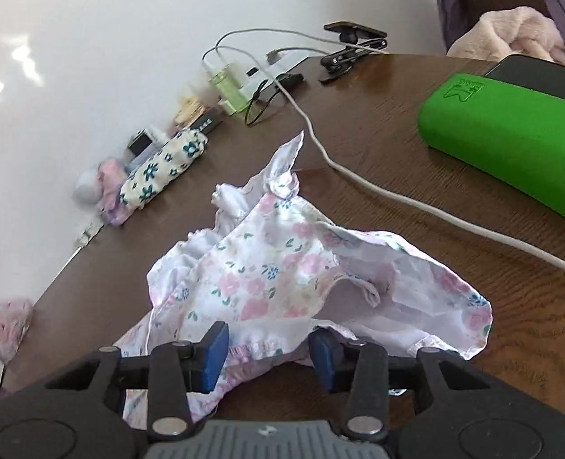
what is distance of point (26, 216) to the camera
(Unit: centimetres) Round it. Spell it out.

Sixty-eight centimetres.

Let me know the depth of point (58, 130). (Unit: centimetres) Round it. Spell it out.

Sixty-three centimetres.

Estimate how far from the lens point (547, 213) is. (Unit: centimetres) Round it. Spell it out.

Thirteen centimetres.

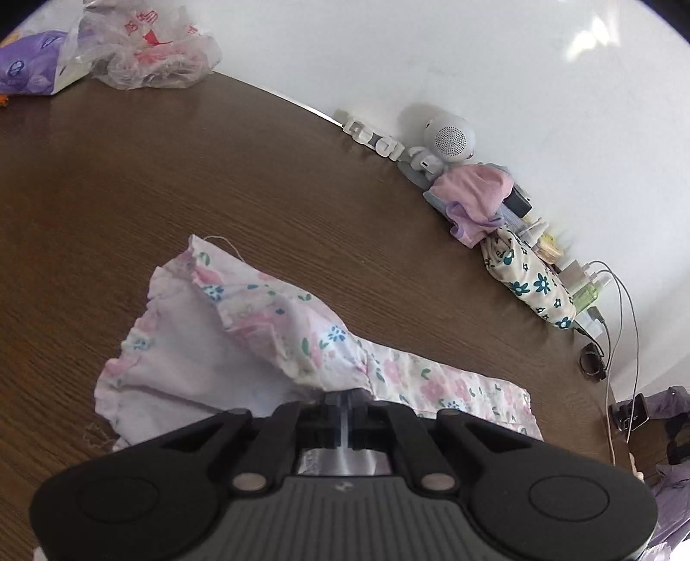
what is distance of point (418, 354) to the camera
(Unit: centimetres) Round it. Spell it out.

Twenty-three centimetres.

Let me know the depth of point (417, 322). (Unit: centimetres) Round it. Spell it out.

Twenty-five centimetres.

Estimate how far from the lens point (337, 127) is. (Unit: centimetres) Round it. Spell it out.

Forty-five centimetres.

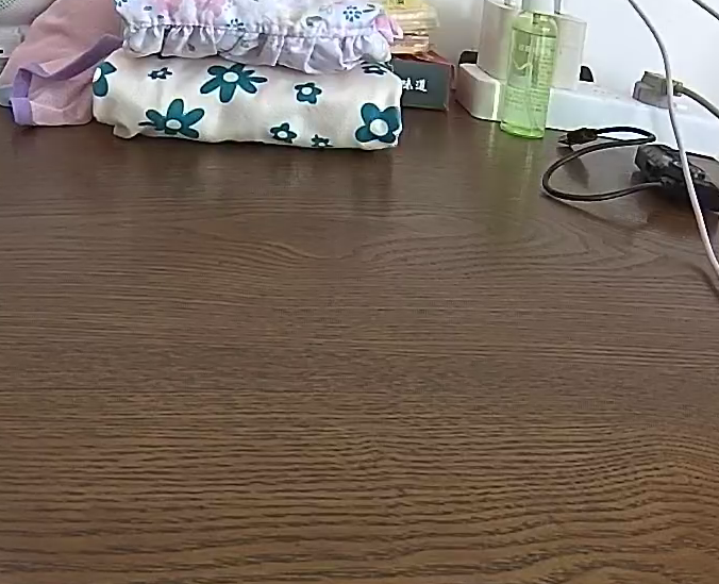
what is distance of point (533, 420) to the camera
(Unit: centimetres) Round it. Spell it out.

Twenty-four centimetres.

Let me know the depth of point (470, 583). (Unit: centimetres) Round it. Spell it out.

Seventeen centimetres.

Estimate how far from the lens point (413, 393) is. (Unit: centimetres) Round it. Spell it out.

Twenty-four centimetres.

